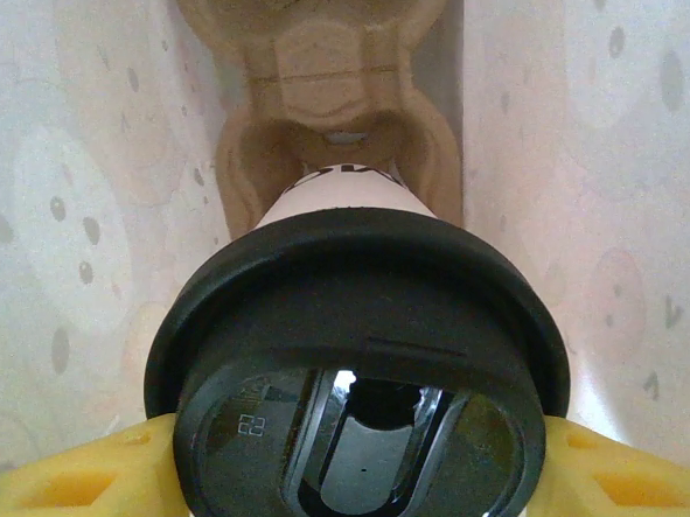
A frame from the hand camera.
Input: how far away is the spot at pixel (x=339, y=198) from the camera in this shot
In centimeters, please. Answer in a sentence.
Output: In this image, the depth of the spot at pixel (x=339, y=198) is roughly 11.4 centimeters.
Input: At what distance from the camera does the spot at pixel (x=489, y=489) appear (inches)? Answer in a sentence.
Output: The camera sees the spot at pixel (x=489, y=489) at a depth of 3.1 inches.
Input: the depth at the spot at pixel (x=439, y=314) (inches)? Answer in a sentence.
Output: The range from the camera to the spot at pixel (x=439, y=314) is 2.9 inches.
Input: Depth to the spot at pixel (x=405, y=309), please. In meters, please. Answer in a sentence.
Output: The spot at pixel (x=405, y=309) is at a depth of 0.073 meters.
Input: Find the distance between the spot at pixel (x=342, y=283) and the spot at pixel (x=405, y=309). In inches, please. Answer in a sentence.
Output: The vector from the spot at pixel (x=342, y=283) to the spot at pixel (x=405, y=309) has a length of 0.5 inches.
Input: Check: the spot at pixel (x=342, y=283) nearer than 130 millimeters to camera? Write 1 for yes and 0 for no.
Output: 1
